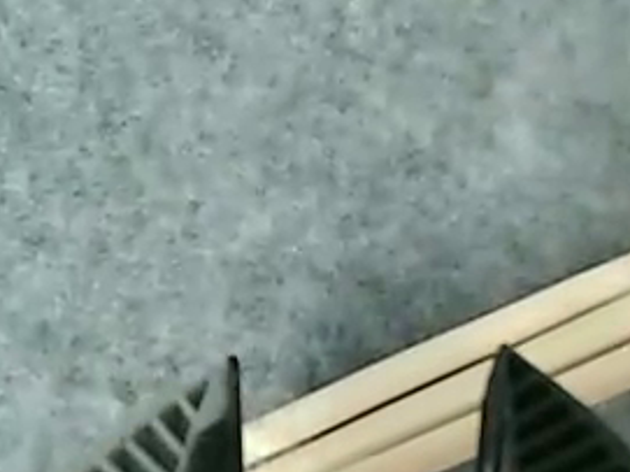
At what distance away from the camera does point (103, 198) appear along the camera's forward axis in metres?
0.159

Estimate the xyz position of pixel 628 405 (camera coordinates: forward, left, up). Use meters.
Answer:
(0.149, -0.045, -0.024)

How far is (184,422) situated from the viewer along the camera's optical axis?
0.118m

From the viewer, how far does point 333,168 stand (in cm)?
15.6

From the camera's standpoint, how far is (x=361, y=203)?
0.155 meters

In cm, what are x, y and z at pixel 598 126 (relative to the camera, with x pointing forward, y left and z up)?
(15.2, -4.1, 1.6)

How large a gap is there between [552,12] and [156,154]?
6.2 cm

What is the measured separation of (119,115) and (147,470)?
0.221 ft

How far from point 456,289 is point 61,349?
59 millimetres

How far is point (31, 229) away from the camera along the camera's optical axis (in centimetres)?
16.0

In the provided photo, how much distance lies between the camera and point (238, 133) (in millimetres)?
158

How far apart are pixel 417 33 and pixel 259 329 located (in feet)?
0.163

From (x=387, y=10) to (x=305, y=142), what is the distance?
0.91 inches

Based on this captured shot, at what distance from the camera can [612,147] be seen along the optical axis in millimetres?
152

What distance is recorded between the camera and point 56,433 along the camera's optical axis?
0.513 ft

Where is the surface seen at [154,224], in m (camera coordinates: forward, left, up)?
(0.158, 0.024, 0.002)

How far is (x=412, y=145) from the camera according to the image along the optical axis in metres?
0.155

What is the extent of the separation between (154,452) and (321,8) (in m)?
0.075
